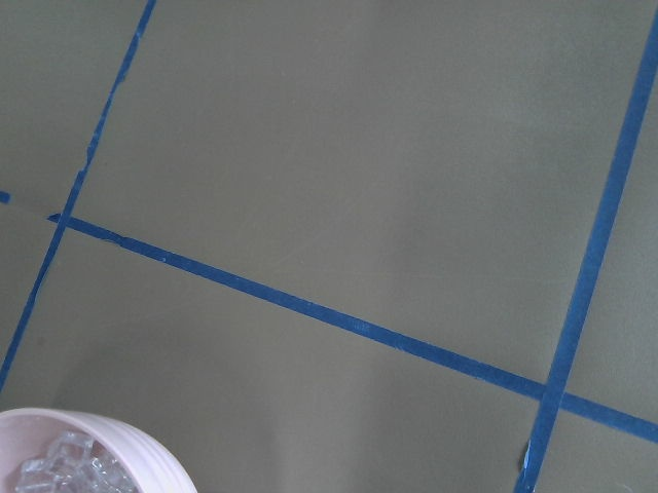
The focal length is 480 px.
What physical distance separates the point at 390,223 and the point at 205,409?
187 mm

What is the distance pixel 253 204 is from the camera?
14.18 inches

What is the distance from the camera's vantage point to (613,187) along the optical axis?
0.950 feet

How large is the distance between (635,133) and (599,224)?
62mm

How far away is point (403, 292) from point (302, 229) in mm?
86

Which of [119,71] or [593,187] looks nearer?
[593,187]

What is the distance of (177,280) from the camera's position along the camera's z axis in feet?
1.206

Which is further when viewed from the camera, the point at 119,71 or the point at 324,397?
the point at 119,71

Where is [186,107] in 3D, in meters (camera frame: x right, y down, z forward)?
(-0.119, -0.114, 0.395)

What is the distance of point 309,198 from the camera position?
34.7cm

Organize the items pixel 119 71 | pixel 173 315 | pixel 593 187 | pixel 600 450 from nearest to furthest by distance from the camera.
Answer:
pixel 600 450
pixel 593 187
pixel 173 315
pixel 119 71

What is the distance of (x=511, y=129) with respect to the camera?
31.4 cm

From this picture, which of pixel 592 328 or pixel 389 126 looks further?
pixel 389 126

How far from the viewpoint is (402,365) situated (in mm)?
307

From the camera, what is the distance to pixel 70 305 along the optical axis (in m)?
0.394

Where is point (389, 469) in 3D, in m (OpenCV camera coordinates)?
(0.037, 0.141, 0.298)

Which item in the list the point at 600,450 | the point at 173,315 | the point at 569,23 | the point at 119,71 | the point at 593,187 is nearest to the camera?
the point at 600,450

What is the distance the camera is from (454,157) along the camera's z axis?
0.321 m

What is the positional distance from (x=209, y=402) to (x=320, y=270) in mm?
124

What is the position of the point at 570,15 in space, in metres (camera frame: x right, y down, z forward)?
(0.160, -0.153, 0.316)

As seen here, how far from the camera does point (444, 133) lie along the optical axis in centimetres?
32.7

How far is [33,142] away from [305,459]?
37.3 centimetres

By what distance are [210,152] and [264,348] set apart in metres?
0.162
